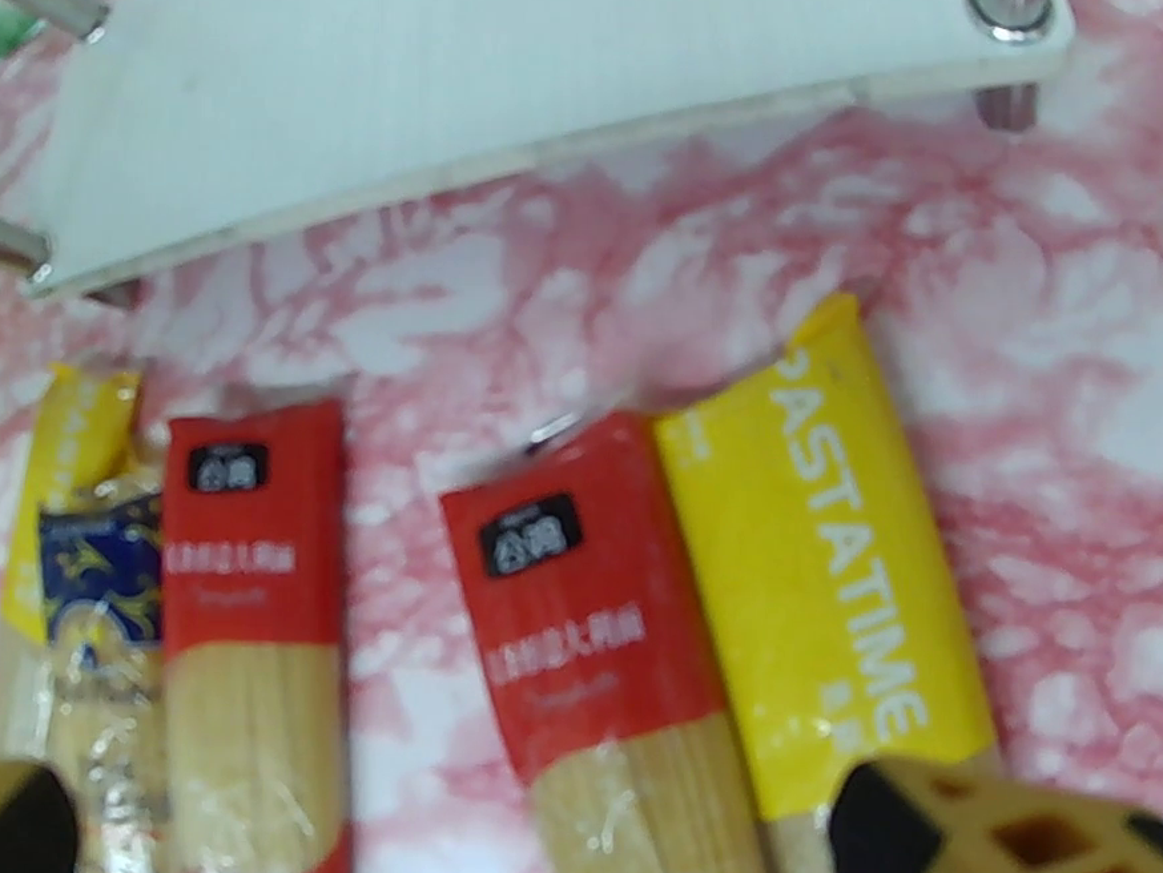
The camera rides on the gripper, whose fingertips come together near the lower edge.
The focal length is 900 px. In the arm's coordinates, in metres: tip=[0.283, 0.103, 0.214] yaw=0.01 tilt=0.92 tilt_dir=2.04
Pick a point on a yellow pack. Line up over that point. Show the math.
Yellow pack: pixel (841, 582)
Spot straight below the gripper: (777, 727)
Error right in the image ≈ 0.022 m
Error up in the image ≈ 0.043 m
Image right, in the arm's axes = (cos(yaw), sin(yaw)) = (cos(0.01), sin(0.01)) = (1.000, 0.010)
Image up, in the arm's axes = (-sin(yaw), cos(yaw)) = (-0.010, 1.000)
Move = error right × image right + error up × image up = 0.022 × (1.000, 0.010) + 0.043 × (-0.010, 1.000) = (0.022, 0.043) m
Target = tip + move = (0.283, 0.103) + (0.022, 0.043) = (0.305, 0.146) m
Distance to move = √(0.022² + 0.043²) = 0.048 m
Lined up already (within 0.02 m)? 0.048 ≥ 0.02, so no
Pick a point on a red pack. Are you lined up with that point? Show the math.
Red pack: pixel (615, 713)
Spot straight below the gripper: (777, 727)
Error right in the image ≈ -0.049 m
Error up in the image ≈ 0.008 m
Image right, in the arm's axes = (cos(yaw), sin(yaw)) = (cos(0.01), sin(0.01)) = (1.000, 0.010)
Image up, in the arm's axes = (-sin(yaw), cos(yaw)) = (-0.010, 1.000)
Move = error right × image right + error up × image up = -0.049 × (1.000, 0.010) + 0.008 × (-0.010, 1.000) = (-0.049, 0.008) m
Target = tip + move = (0.283, 0.103) + (-0.049, 0.008) = (0.234, 0.111) m
Distance to move = √((-0.049)² + 0.008²) = 0.050 m
Lined up (within 0.02 m)? 0.050 ≥ 0.02, so no
